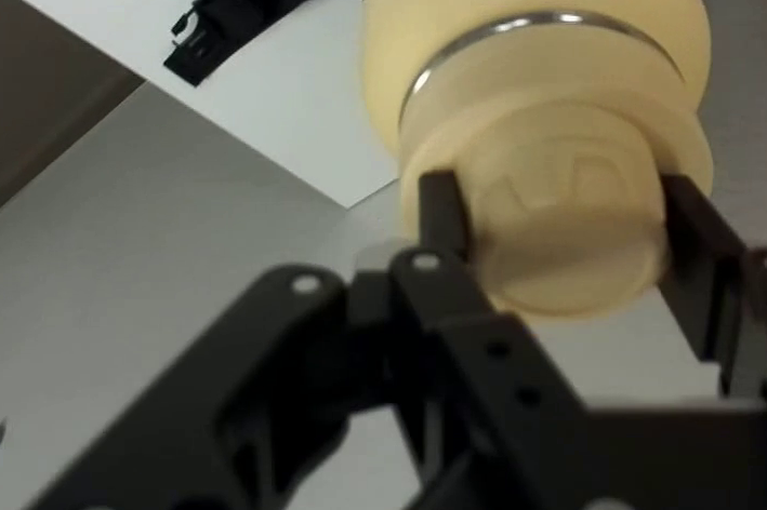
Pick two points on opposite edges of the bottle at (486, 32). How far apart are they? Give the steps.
Real size ≈ 8.3 cm
Opposite edges: (364, 34), (709, 31)
Size in the image = √((709 - 364)² + (34 - 31)²) = 345 px
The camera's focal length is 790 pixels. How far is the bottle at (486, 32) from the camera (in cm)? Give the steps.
Depth = focal length · real size / size in the image = 790 · 8.3 / 345 = 19.0 cm
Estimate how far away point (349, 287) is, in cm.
12.7
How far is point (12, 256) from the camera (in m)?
1.766
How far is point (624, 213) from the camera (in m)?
0.146
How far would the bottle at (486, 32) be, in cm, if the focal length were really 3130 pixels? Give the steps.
Depth = focal length · real size / size in the image = 3130 · 8.3 / 345 = 75.3 cm
